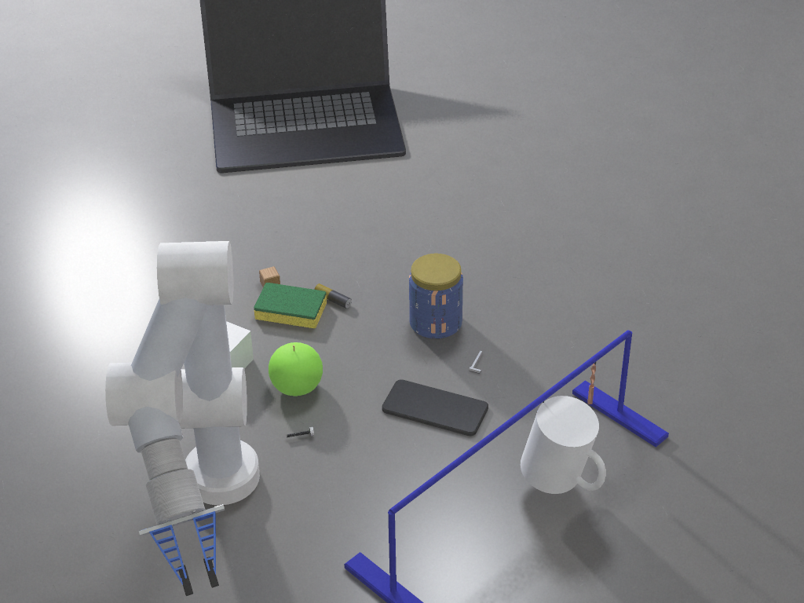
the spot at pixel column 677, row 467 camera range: 215 cm
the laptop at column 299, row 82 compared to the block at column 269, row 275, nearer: the block
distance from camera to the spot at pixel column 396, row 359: 233 cm
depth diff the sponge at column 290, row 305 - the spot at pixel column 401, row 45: -65 cm
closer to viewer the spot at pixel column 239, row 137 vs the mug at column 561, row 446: the mug at column 561, row 446
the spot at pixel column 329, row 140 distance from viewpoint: 277 cm
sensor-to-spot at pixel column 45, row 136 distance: 281 cm
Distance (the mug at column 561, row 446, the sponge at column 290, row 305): 60 cm
